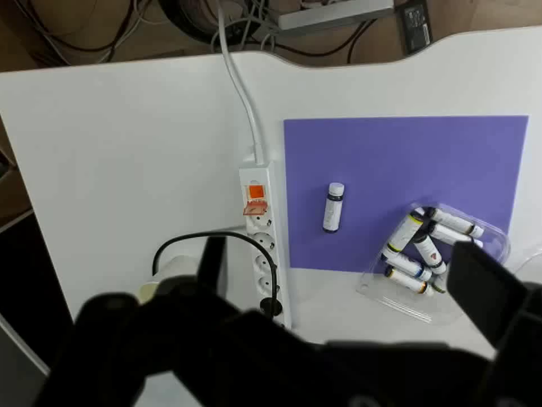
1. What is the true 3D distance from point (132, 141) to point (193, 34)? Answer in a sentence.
distance from point (132, 141) to point (193, 34) is roughly 86.3 cm
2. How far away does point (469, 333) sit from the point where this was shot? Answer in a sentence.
The distance between the lens and point (469, 333) is 70.2 cm.
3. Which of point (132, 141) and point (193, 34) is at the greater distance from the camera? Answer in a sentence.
From the camera's viewpoint, the farther of point (132, 141) and point (193, 34) is point (193, 34).
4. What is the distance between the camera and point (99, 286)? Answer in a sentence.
The distance between the lens and point (99, 286) is 83.4 cm.
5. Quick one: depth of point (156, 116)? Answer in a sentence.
From the viewpoint of this photo, point (156, 116) is 65.5 cm away.
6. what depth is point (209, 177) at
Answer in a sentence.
Point (209, 177) has a depth from the camera of 68.0 cm.
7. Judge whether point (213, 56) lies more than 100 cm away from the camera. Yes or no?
no
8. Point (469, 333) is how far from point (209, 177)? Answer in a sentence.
Point (209, 177) and point (469, 333) sit about 50.7 cm from each other.
